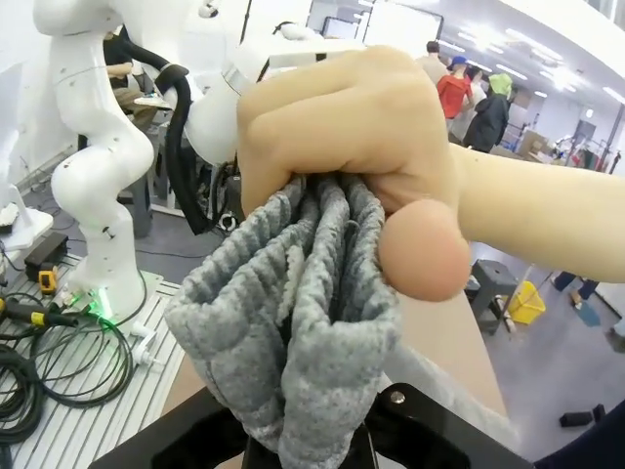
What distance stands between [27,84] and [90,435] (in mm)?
2804

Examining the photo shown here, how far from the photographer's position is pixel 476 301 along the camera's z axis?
2.009m

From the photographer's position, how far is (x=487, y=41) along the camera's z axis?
433.0 centimetres

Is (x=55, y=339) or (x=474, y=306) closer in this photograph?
(x=55, y=339)

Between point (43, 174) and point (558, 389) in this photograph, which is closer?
point (558, 389)

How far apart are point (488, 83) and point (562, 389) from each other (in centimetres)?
344.8

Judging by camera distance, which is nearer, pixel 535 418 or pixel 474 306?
pixel 535 418

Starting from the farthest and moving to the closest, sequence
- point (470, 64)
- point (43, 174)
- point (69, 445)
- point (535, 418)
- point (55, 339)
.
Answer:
point (470, 64), point (43, 174), point (535, 418), point (55, 339), point (69, 445)

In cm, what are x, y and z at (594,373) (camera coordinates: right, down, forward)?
(203.8, 94.5, 186.0)

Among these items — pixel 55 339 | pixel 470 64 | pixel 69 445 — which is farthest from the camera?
pixel 470 64

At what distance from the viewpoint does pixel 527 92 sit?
15.085 ft

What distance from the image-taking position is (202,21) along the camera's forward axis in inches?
79.80

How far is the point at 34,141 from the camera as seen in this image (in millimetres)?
2221

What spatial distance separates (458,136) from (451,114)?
1.286 feet

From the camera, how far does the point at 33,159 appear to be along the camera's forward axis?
2.278 metres

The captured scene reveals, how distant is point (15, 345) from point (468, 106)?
421.3cm

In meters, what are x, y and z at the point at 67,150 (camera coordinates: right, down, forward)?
(-2.468, -0.930, 2.888)

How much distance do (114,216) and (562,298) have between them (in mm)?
3382

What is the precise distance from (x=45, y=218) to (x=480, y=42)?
5.674m

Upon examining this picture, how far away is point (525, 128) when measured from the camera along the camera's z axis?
15.948ft

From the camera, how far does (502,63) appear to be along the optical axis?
4476 millimetres

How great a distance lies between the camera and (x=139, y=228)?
217.8 centimetres

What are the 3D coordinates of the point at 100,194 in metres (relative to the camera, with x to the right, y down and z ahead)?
(-0.373, -0.085, 0.541)
